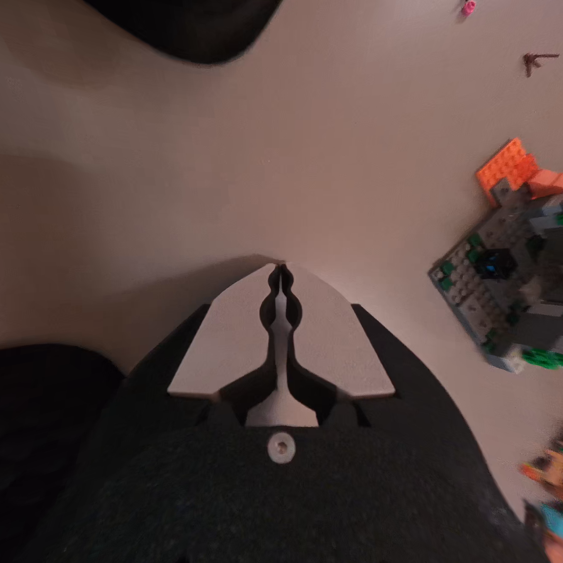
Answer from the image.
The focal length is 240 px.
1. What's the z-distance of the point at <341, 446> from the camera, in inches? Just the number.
2.0
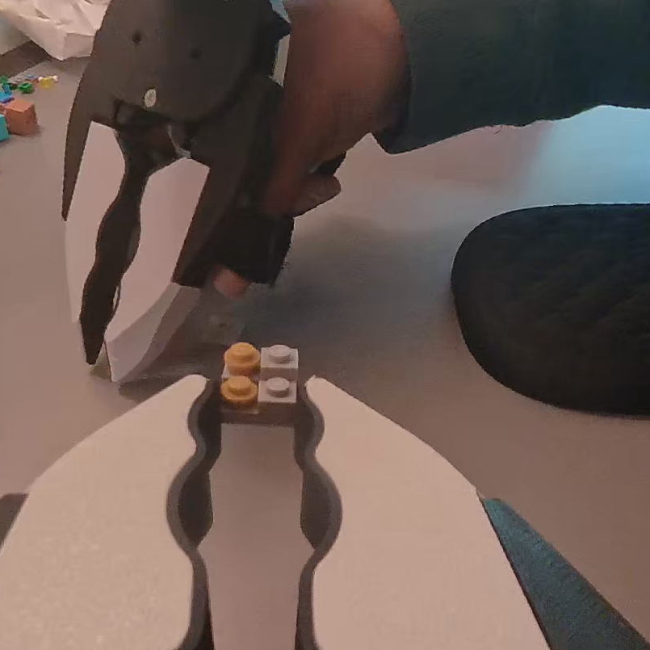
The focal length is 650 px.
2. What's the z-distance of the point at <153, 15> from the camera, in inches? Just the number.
9.5
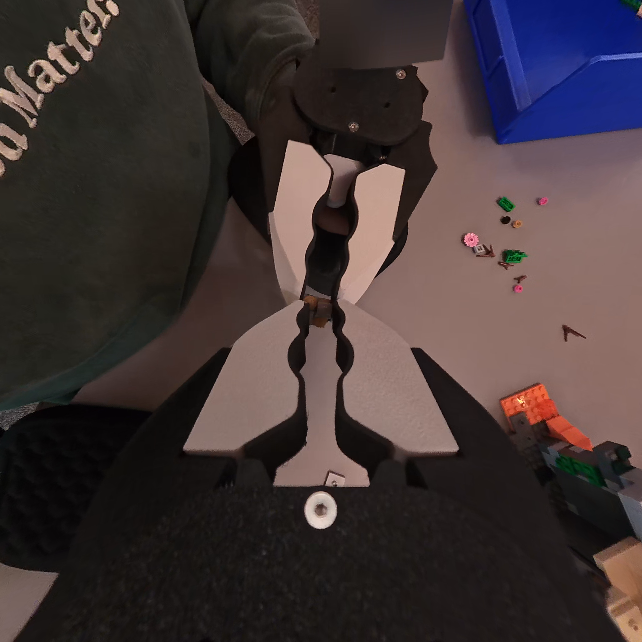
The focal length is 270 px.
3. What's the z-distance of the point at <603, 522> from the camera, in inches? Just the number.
8.8
